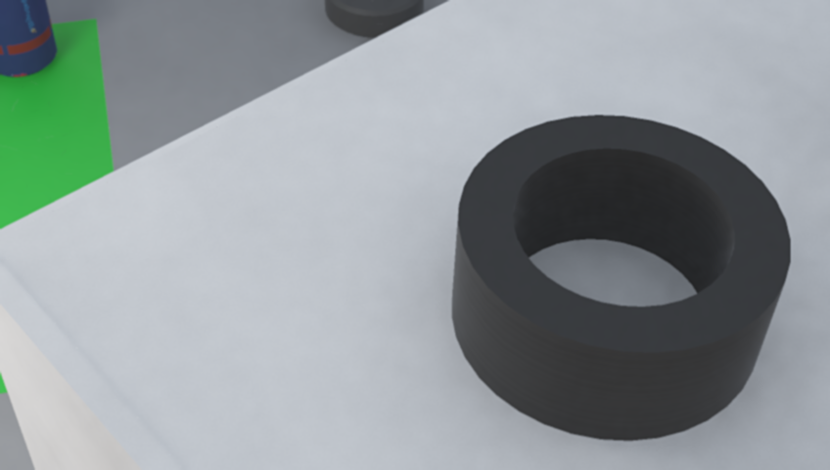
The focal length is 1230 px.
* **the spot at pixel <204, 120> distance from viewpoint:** 1.20 m
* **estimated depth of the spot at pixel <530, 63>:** 0.56 m
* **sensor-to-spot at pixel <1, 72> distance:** 1.23 m
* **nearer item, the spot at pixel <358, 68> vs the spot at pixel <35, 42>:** the spot at pixel <358, 68>
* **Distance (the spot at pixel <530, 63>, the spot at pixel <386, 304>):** 0.16 m
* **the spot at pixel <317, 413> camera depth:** 0.42 m
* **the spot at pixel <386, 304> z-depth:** 0.46 m
